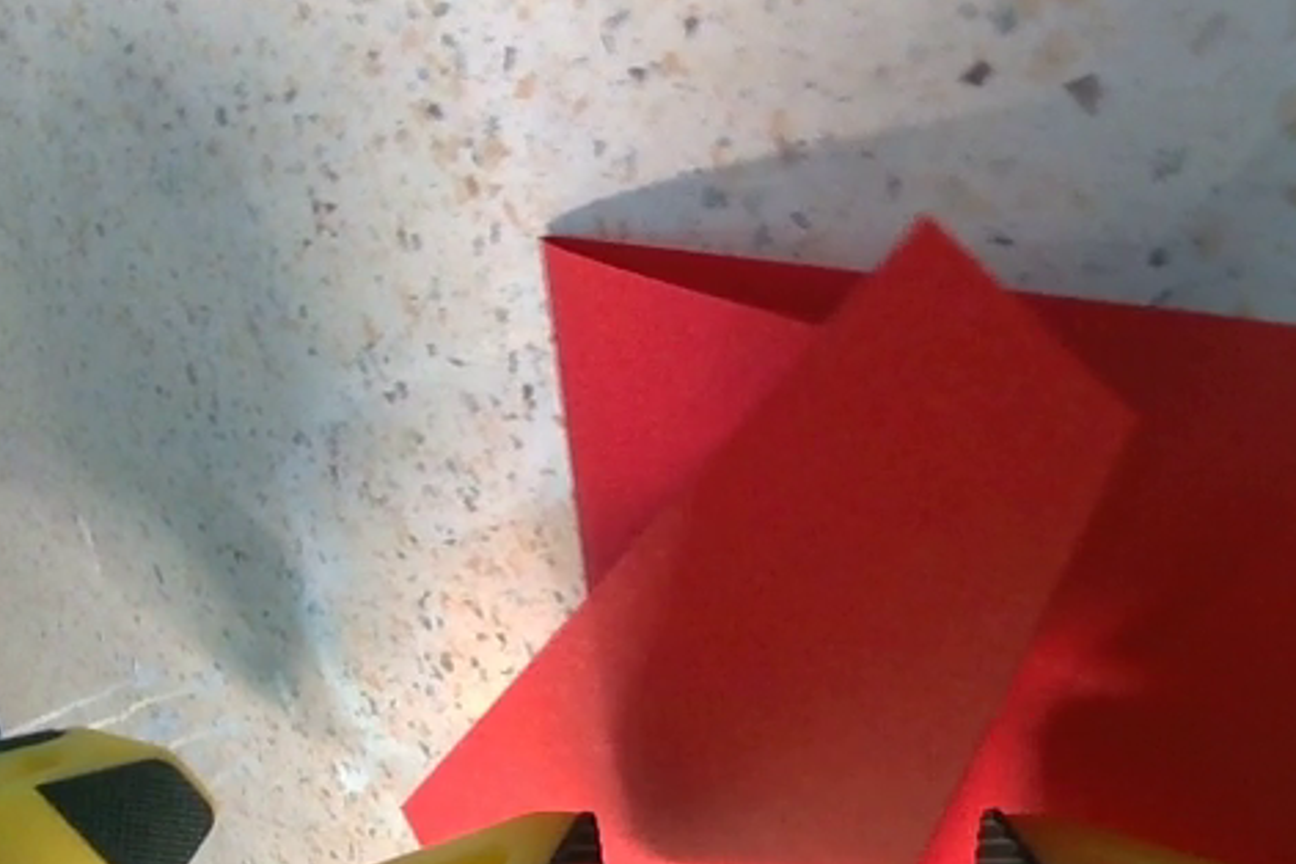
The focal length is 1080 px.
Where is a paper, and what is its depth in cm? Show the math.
Location: (766, 700)
Opposite edges: (598, 585), (960, 772)
Size in the image = √((960 - 598)² + (772 - 585)²) = 407 px
Real size ≈ 3.6 cm
Distance = focal length × real size / size in the image = 1080 × 3.6 / 407 = 9.6 cm
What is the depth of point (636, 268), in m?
0.108
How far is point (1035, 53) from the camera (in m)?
0.074
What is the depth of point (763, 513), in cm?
9.0
